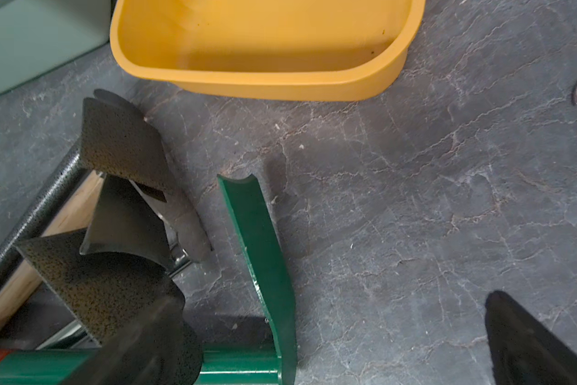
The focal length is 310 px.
Should the TCP slide left or right to align with the wooden handle seen at (72, 217)?
I'd say left.
How far away along the pointing direction is the wooden handle seen at (72, 217) from the gripper fingertips?
About 159 millimetres along the axis.
